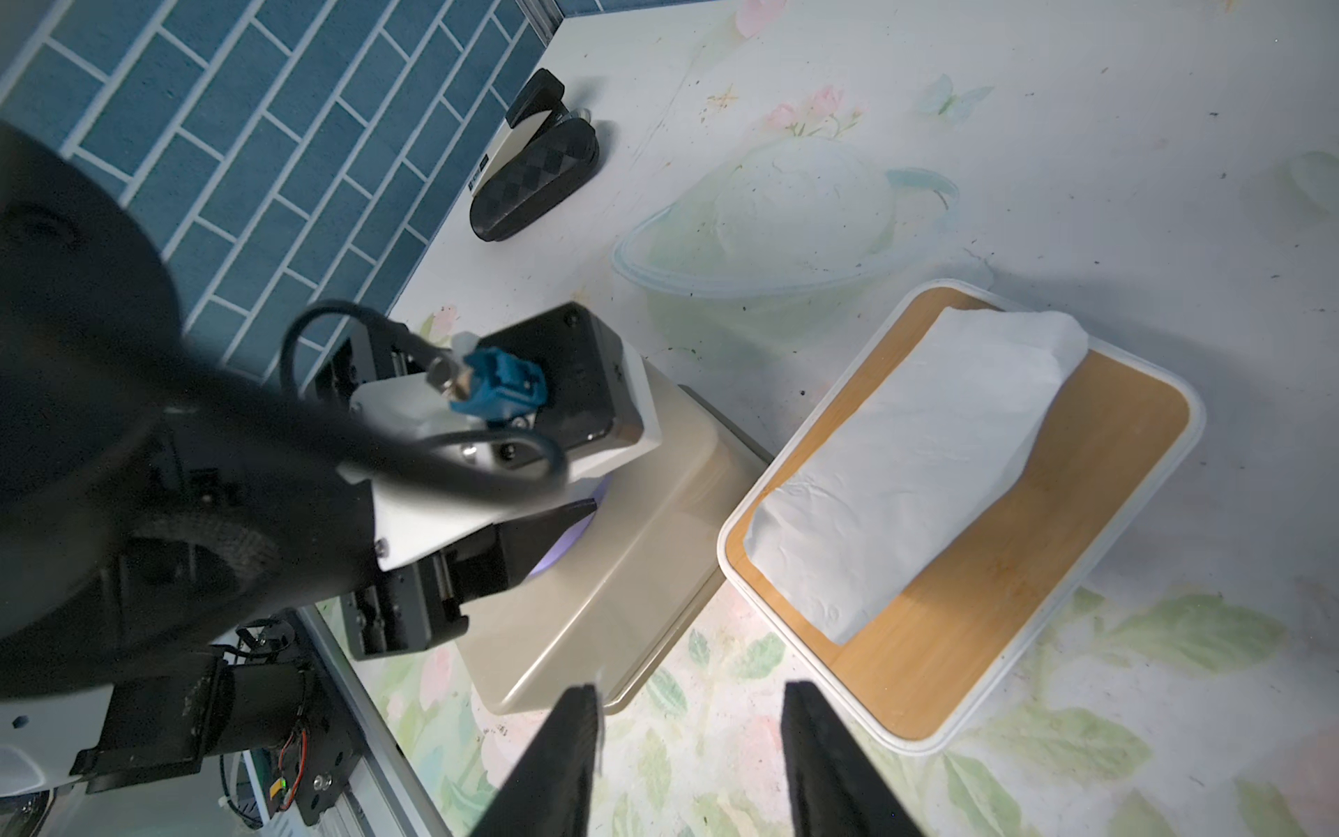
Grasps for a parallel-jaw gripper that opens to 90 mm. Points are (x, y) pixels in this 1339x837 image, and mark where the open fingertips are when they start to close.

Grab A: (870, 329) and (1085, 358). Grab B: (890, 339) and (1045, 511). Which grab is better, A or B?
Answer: B

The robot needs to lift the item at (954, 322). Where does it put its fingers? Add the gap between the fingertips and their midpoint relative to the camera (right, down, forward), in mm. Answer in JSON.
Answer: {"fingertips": [[833, 415], [1013, 542]], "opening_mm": 80, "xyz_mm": [98, 15, 192]}

